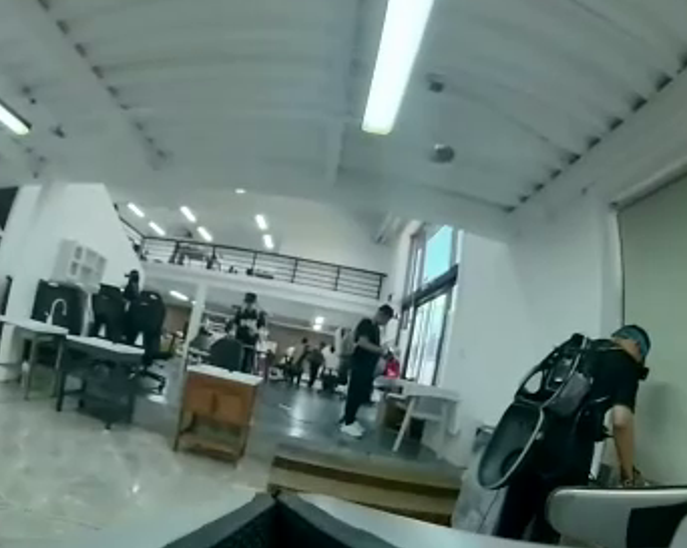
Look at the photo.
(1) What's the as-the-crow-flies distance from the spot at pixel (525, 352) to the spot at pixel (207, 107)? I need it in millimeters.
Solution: ~3383 mm
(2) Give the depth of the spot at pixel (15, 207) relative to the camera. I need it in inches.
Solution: ~107.3 in
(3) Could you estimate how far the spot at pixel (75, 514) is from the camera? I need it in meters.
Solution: ~0.780 m
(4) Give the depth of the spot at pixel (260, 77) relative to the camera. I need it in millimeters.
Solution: ~2011 mm
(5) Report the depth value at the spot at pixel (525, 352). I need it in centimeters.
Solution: ~261.4 cm
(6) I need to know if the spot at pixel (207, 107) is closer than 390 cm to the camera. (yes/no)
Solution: yes
